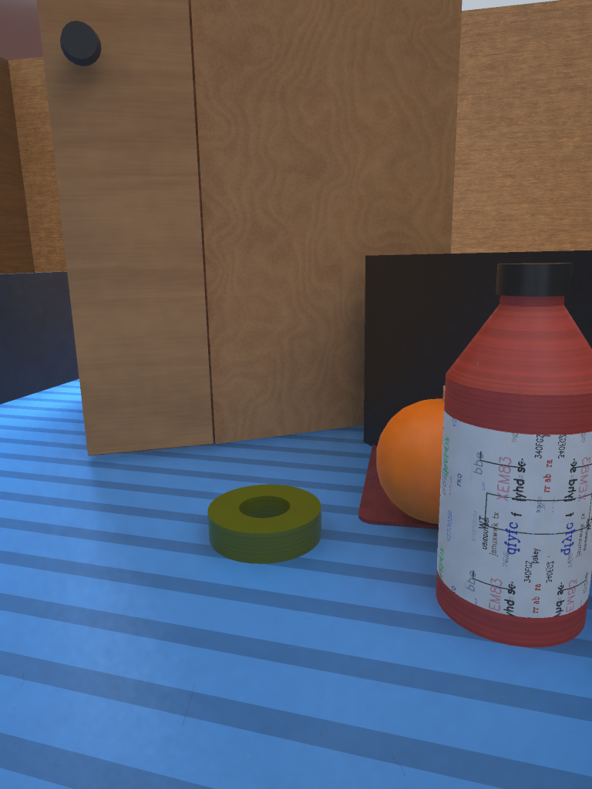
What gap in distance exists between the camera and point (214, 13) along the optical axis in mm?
442

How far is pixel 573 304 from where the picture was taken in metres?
0.31

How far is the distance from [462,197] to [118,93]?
3.62m

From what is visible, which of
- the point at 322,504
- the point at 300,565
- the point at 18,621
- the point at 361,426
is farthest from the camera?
the point at 361,426

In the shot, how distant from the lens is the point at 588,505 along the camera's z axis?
9.32 inches

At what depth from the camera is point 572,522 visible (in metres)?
0.23

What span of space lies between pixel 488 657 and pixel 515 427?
101mm

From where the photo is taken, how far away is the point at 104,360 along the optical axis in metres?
0.47

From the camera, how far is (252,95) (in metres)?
0.47

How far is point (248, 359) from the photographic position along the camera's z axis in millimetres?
513

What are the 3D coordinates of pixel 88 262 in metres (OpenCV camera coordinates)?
(-0.168, -0.107, 0.453)

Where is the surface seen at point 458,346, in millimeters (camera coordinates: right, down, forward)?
(114, -34, 395)

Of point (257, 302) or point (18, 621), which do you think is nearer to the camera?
point (18, 621)

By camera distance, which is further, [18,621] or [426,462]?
[426,462]

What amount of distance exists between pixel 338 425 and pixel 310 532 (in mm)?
238

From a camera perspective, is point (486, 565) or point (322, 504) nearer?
point (486, 565)

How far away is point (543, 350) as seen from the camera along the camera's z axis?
22.7cm

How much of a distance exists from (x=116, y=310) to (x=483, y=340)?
325 millimetres

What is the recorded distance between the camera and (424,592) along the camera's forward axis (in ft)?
0.95

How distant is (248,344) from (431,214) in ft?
0.72

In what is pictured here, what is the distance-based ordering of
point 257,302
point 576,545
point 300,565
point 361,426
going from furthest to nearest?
point 361,426, point 257,302, point 300,565, point 576,545

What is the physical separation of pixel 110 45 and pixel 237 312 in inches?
8.79

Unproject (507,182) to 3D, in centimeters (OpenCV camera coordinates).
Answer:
(135.7, -136.2, 359.5)
